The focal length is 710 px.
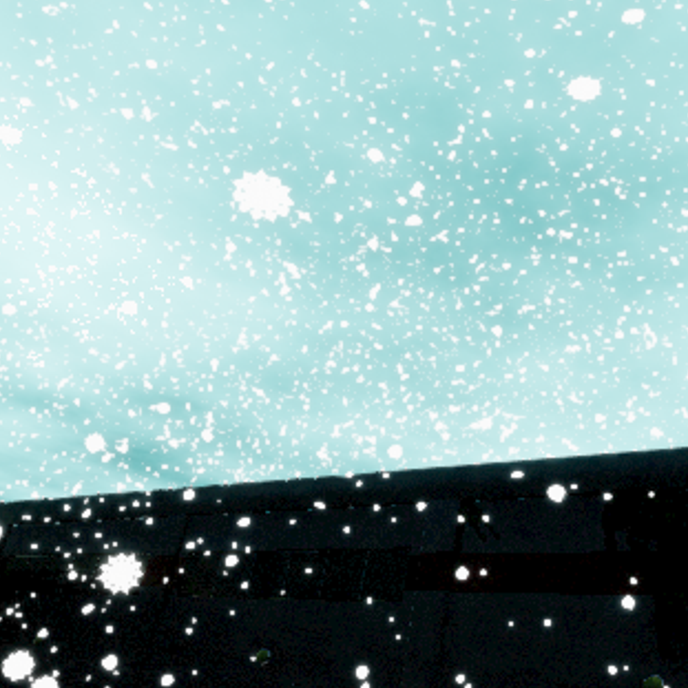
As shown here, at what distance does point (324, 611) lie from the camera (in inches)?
811

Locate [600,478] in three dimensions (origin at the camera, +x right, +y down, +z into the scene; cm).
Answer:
(651, 348, 1691)

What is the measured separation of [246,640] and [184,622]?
2.92 metres

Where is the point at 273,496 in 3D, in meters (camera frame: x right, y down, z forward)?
(-2.10, 5.10, 23.89)

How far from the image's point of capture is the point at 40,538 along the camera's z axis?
31.3m

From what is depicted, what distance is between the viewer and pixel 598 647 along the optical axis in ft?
49.9

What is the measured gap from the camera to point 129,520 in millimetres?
28311

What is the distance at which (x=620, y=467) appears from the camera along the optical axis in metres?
16.7

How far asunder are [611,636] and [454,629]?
13.7ft

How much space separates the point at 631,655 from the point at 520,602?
9.92 feet

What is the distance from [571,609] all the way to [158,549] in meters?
15.4

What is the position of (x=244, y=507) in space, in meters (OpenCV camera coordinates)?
(-3.08, 5.56, 24.48)

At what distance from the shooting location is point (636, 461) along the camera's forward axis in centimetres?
1653

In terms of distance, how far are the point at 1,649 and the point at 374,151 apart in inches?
1151

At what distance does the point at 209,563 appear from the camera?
24717 mm

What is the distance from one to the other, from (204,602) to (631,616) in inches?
552

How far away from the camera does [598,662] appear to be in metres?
15.1

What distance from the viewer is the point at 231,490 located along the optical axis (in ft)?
83.1
